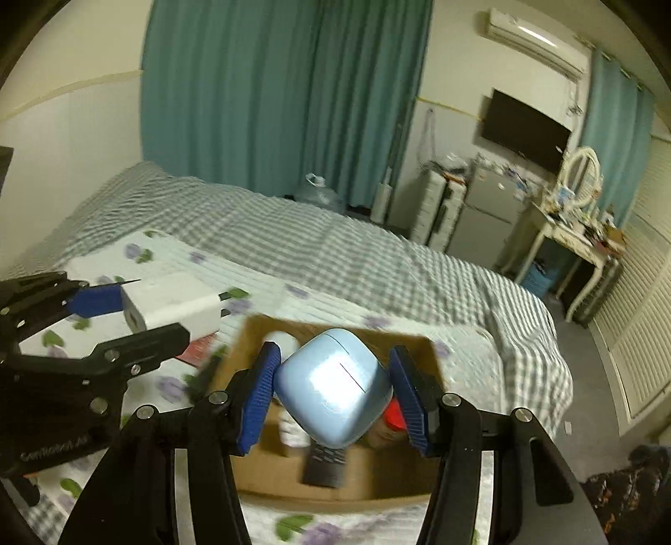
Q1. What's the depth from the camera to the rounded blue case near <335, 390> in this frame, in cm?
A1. approx. 10 cm

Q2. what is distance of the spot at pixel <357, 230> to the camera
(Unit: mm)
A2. approx. 592 mm

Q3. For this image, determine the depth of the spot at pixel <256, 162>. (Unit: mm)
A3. approx. 1644 mm

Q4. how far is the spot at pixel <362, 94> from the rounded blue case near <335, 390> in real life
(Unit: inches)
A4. approx. 92 in

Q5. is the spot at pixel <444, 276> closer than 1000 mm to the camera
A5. yes

